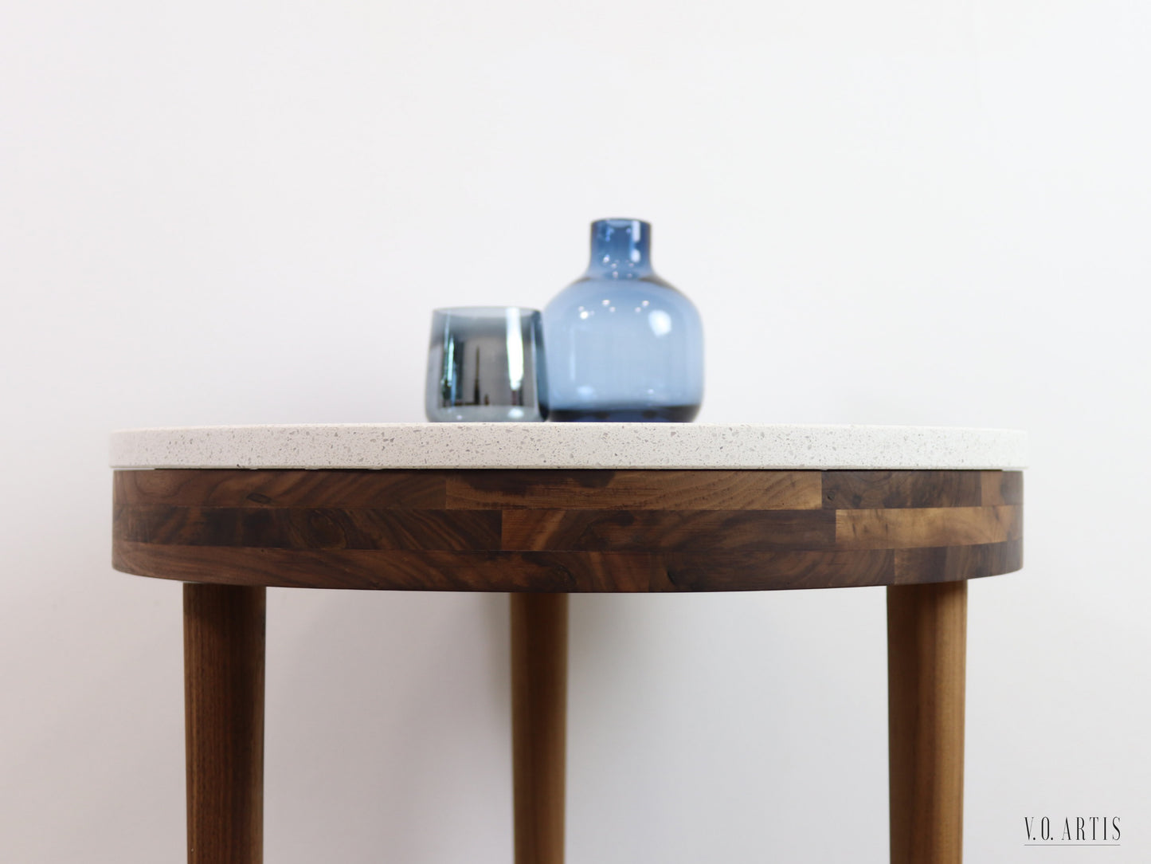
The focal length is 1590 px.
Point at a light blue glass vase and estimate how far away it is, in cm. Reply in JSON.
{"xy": [622, 336], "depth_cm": 121.2}
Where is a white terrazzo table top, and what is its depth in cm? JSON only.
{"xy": [566, 444], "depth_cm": 92.3}
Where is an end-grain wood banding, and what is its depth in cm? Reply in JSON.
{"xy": [569, 532], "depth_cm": 92.9}
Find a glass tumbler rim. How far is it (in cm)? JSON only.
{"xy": [483, 311], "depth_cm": 119.6}
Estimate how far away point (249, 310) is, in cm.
156.9
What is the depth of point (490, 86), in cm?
159.4
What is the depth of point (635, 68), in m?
1.605
